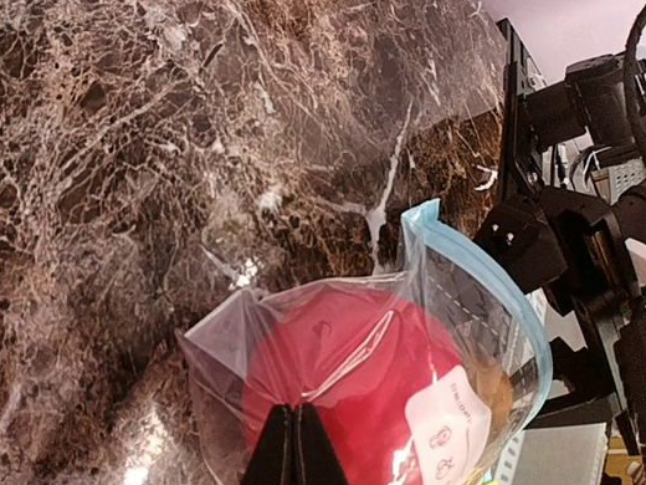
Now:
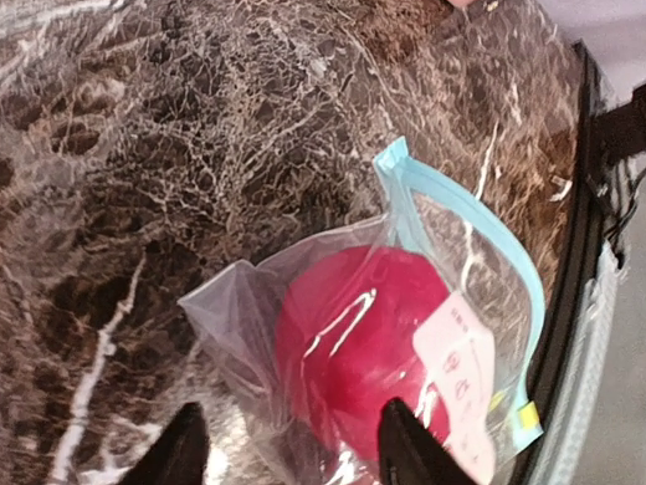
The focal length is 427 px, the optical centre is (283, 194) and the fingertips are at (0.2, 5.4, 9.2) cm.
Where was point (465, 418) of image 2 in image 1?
out of view
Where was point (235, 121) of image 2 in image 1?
[51, 111]
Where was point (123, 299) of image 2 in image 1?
out of view
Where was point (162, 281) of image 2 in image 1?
out of view
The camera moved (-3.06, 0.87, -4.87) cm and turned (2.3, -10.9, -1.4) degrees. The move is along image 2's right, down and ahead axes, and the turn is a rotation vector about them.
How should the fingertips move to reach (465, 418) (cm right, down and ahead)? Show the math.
Same point in image 1: out of view, so can't triangulate
Depth by eye ≈ 11.7 cm
Right of the camera ≈ 5.9 cm
Down from the camera ≈ 7.3 cm
From the fingertips = (right, down, depth) − fingertips = (5.9, 7.3, 11.7) − (0.2, 5.4, 9.2) = (5.7, 1.9, 2.5) cm
Between the fingers? no
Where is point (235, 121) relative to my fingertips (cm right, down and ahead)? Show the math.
Same point in image 1: (51, 111)
Lens distortion: too large to triangulate
Depth by eye ≈ 19.1 cm
Right of the camera = (x − centre x) × depth ÷ focal length = (235 − 283) × 19.1 ÷ 427 = -2.1 cm
Down from the camera = (y − centre y) × depth ÷ focal length = (121 − 194) × 19.1 ÷ 427 = -3.3 cm
From the fingertips = (right, down, depth) − fingertips = (-2.1, -3.3, 19.1) − (0.2, 5.4, 9.2) = (-2.3, -8.7, 9.9) cm
Between the fingers? no
